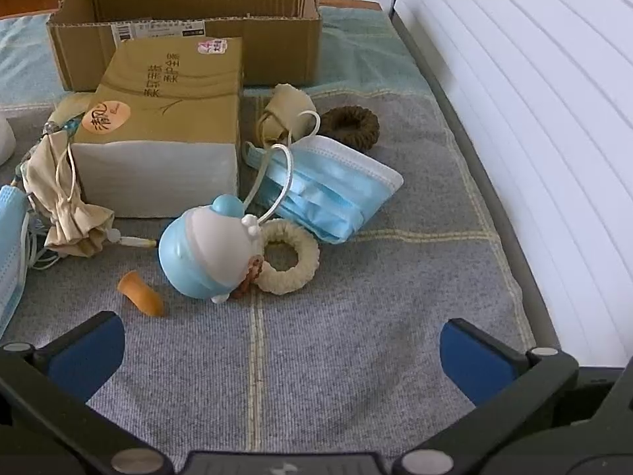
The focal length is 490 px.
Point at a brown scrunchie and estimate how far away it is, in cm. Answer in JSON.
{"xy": [353, 126], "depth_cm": 34.0}
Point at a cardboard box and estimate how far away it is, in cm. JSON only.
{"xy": [266, 4], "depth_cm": 47.5}
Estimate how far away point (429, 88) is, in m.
0.424
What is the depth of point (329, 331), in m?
0.244
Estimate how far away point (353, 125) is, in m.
0.340
